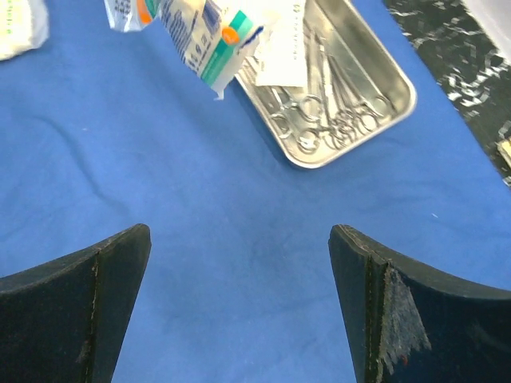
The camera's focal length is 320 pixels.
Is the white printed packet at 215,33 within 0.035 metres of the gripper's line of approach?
No
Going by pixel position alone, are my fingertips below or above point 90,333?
Above
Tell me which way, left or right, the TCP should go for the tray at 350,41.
Right
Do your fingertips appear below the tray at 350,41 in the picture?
Yes
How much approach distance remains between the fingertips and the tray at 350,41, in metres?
Approx. 0.308 metres
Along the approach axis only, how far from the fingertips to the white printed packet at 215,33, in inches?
Approx. 3.3 inches
